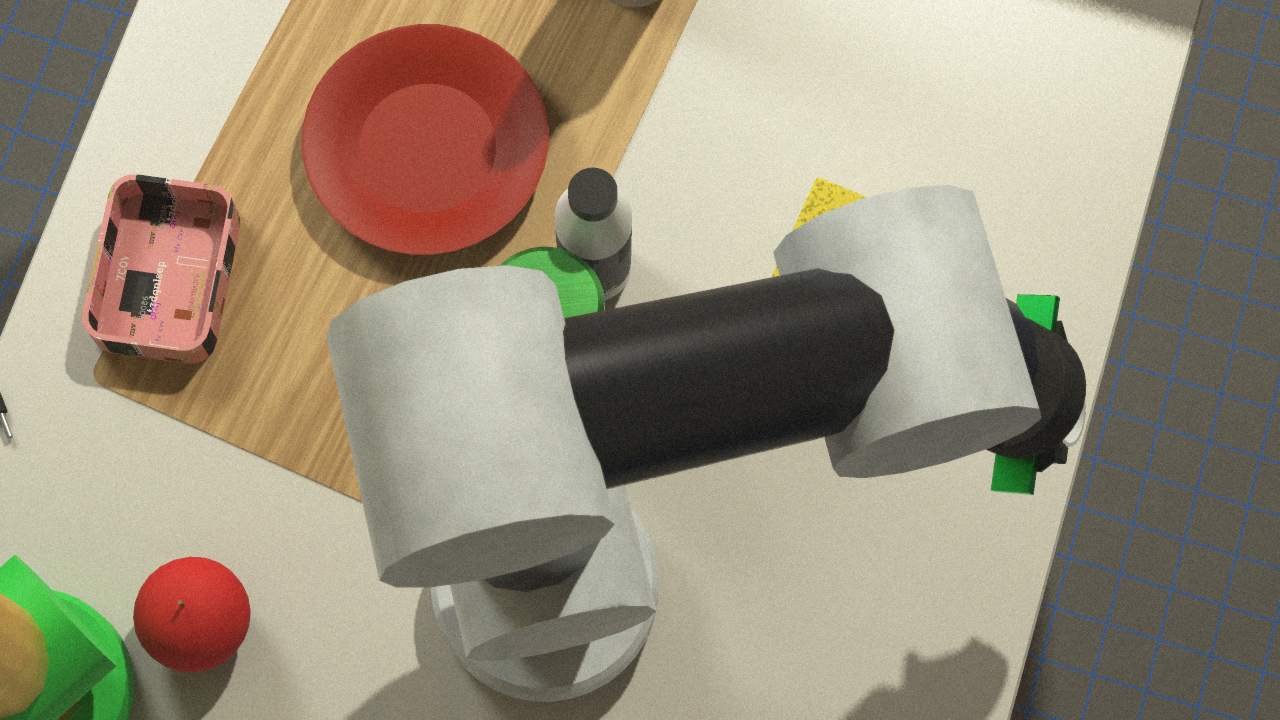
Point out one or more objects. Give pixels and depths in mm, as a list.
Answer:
- plate (425, 139): 1562 mm

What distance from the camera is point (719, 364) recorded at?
3.560 feet

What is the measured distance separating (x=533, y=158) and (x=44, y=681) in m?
0.465

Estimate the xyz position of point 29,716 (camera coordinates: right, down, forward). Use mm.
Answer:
(-350, 204, 1339)

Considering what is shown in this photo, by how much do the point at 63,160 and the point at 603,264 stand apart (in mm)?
1255

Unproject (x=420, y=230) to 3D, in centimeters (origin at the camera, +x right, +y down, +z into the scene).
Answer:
(-14.4, -8.5, 153.5)

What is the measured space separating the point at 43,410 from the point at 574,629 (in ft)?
1.402

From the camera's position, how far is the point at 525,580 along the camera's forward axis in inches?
48.10

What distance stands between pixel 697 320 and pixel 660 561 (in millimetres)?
421

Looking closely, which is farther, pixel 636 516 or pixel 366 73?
pixel 366 73

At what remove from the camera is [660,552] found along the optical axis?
1491 mm

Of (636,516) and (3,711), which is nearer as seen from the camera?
(3,711)

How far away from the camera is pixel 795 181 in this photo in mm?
1562

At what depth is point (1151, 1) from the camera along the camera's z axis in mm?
1601

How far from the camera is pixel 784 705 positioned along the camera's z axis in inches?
57.65

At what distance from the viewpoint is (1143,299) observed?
99.24 inches

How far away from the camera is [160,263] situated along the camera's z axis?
5.040 ft

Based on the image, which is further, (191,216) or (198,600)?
(191,216)
